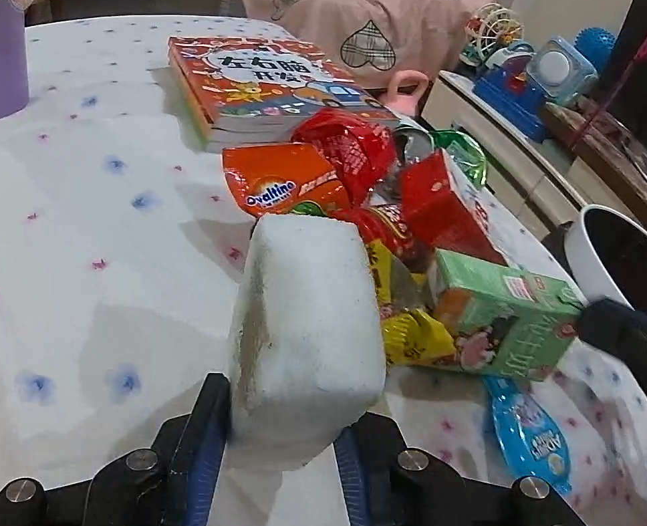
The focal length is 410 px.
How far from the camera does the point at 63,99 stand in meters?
0.271

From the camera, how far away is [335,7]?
1.172m

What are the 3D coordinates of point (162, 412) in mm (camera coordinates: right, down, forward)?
(-60, 57, 141)

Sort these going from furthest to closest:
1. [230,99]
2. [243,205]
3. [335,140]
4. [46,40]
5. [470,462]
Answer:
1. [46,40]
2. [230,99]
3. [335,140]
4. [243,205]
5. [470,462]

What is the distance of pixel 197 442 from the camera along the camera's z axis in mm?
82

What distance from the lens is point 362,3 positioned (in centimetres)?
121.6

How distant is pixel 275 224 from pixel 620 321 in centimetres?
13.9

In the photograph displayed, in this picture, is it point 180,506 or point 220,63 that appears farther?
point 220,63

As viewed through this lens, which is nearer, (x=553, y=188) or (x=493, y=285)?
(x=493, y=285)

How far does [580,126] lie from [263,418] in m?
1.157

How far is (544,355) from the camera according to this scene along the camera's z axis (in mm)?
180

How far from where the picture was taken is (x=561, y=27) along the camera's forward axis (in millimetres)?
1173

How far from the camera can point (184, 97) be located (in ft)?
1.021

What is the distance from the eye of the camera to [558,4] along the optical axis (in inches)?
45.25

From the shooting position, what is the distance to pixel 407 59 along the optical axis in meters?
1.352

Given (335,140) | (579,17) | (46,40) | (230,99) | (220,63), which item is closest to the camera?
(335,140)

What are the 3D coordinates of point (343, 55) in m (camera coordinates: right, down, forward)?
(0.083, -0.709, 1.285)

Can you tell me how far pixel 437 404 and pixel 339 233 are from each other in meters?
0.118

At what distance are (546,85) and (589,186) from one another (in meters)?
0.402

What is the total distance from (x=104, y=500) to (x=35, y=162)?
23.9cm

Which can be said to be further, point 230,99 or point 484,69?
point 484,69

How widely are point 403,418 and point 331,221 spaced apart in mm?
107

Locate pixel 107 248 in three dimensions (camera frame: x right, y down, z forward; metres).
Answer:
(-0.107, -0.008, 0.186)
